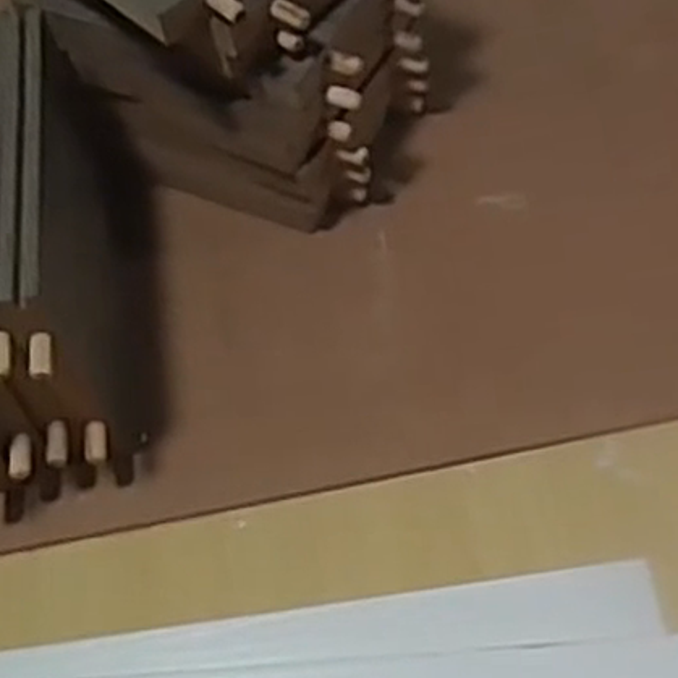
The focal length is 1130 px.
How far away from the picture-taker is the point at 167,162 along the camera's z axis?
56.0 centimetres

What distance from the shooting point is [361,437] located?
0.493 meters

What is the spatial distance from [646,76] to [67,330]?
317 mm

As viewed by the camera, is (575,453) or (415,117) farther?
(415,117)

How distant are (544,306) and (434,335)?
5.2 cm

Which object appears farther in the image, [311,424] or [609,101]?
[609,101]

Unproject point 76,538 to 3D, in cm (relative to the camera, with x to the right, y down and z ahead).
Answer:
(-10.9, 8.3, 48.2)

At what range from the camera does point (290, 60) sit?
481 millimetres

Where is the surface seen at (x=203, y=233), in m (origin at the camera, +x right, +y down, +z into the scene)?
(-0.066, -0.051, 0.561)

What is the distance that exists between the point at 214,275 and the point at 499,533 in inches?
7.42

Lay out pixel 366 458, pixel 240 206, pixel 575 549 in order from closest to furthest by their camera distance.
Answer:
1. pixel 575 549
2. pixel 366 458
3. pixel 240 206

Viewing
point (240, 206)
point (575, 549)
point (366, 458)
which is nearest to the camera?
point (575, 549)

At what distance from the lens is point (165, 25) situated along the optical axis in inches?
17.63

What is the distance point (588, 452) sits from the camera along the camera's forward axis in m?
0.473

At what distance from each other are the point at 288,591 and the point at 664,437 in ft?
0.555

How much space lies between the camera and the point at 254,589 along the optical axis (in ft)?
1.480

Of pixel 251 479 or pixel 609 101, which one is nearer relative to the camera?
pixel 251 479

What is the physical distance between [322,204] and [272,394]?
9.4cm

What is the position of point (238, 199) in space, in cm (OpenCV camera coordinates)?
(-4.8, -6.7, 55.2)

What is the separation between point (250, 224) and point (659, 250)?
19.7 centimetres

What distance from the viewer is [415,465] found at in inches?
19.00

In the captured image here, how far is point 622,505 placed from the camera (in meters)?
0.452

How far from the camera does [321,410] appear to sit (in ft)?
1.648
